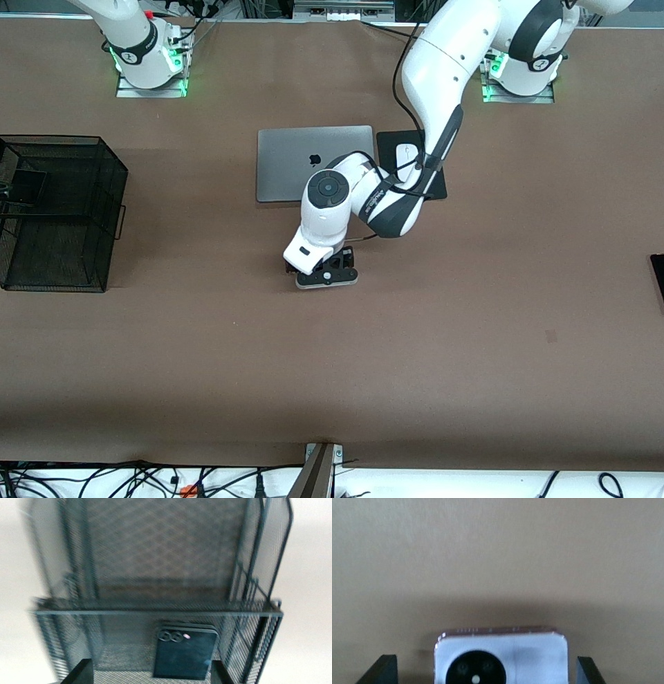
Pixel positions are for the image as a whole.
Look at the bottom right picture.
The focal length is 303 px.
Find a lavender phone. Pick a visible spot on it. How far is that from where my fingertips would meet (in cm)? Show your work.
Where the fingertips would meet: at (487, 662), depth ≈ 16.4 cm
Lavender phone: at (503, 681), depth ≈ 14.0 cm
Forward = object depth − fingertip depth = 14.0 − 16.4 = -2.4 cm
Right of the fingertips ≈ 0.9 cm
Down from the fingertips ≈ 0.0 cm
Total distance = √(forward² + right² + down²) = √((-2.4)² + 0.9² + 0.0²) = 2.6 cm
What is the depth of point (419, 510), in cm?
17.5
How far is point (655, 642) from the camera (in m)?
0.186
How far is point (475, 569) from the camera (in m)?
0.177
